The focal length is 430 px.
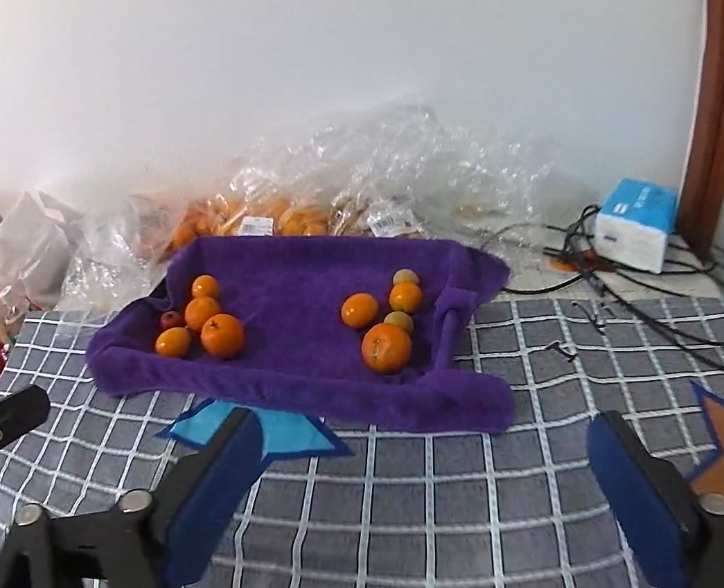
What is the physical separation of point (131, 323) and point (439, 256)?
0.336 meters

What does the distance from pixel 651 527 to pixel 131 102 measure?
29.83 inches

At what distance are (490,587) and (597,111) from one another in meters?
0.567

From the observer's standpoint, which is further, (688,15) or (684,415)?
(688,15)

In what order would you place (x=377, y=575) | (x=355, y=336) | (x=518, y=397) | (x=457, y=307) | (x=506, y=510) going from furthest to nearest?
(x=355, y=336)
(x=457, y=307)
(x=518, y=397)
(x=506, y=510)
(x=377, y=575)

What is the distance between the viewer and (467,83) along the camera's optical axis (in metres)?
0.497

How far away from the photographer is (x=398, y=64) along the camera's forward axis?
0.498 m

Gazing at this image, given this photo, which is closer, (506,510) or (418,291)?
(506,510)

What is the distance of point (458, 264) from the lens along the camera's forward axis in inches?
16.54

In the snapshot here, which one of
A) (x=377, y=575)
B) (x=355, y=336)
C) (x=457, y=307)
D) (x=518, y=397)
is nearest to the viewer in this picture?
(x=377, y=575)

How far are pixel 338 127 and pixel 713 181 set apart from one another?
21.61 inches

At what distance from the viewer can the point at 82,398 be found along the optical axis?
14.65 inches

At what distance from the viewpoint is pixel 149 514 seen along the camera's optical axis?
0.068 metres

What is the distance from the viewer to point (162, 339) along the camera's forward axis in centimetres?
38.3

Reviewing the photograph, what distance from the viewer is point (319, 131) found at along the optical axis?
53.9cm

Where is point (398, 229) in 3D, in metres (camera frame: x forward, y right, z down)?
(0.489, 0.041, -0.074)

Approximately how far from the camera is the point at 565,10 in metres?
0.411

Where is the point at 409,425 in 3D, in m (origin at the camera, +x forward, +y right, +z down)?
(0.308, 0.034, 0.099)

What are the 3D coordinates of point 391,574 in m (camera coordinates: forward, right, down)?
(0.224, 0.012, 0.174)

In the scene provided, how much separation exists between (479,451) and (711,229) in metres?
0.526

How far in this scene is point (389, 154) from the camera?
52.5 centimetres

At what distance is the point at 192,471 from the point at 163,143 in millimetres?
660

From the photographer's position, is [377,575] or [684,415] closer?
[377,575]
